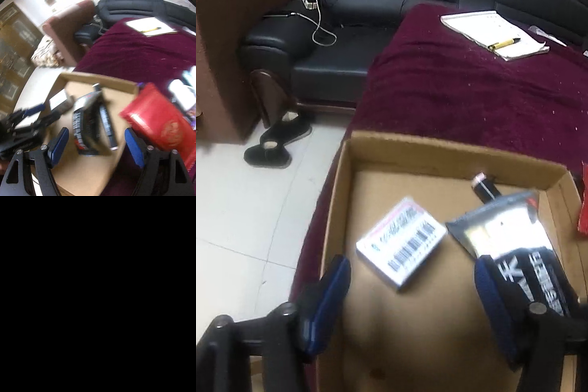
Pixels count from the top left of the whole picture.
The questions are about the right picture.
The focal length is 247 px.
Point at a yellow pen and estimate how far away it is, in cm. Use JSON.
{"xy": [505, 44], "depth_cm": 39.2}
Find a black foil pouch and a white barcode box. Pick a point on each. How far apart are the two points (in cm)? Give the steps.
Black foil pouch: pixel (510, 233), depth ≈ 14.9 cm
White barcode box: pixel (402, 241), depth ≈ 14.1 cm
Difference across the image ≈ 6.9 cm
Depth difference = 14.9 - 14.1 = 0.8 cm
Straight-line distance = sqrt(difference across the image^2 + depth difference^2) = sqrt(6.9^2 + 0.8^2) = 6.9 cm
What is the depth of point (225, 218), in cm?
91.7
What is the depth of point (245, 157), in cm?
103.9
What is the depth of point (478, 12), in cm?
45.3
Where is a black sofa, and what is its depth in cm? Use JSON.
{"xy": [398, 1], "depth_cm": 99.4}
